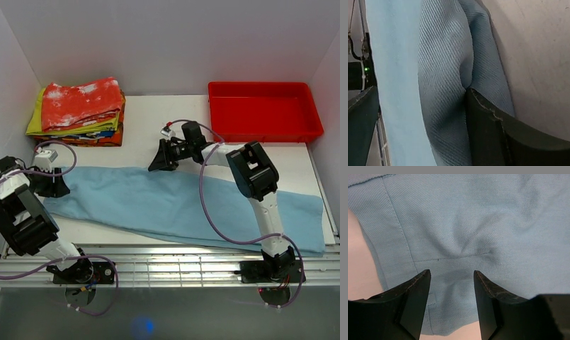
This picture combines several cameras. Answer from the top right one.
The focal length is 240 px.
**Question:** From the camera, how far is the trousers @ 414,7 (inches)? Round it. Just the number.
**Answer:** 10

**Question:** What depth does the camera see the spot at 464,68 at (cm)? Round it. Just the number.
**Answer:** 15

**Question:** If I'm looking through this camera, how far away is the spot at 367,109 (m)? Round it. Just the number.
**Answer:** 0.12

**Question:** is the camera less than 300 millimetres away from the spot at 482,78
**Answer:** Yes

